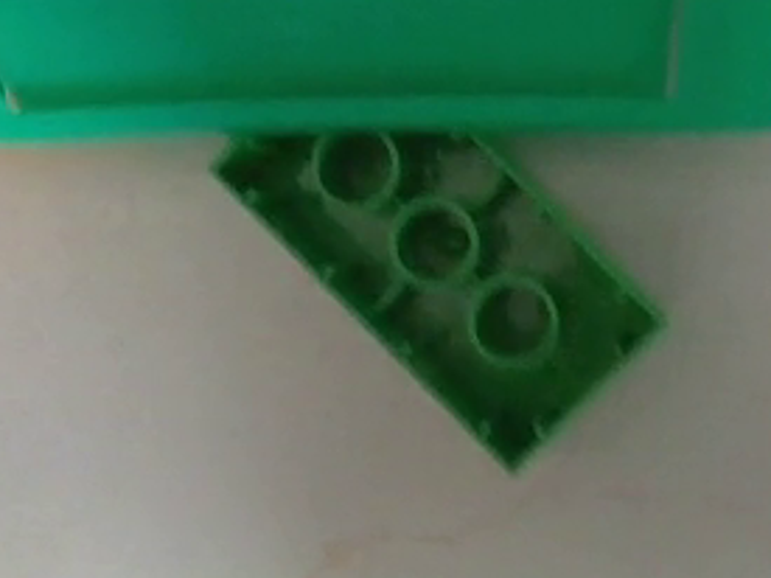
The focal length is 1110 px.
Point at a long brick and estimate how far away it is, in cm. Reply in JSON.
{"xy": [438, 290], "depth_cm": 16.3}
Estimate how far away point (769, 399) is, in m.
0.173
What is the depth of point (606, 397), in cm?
17.8
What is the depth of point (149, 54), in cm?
14.1
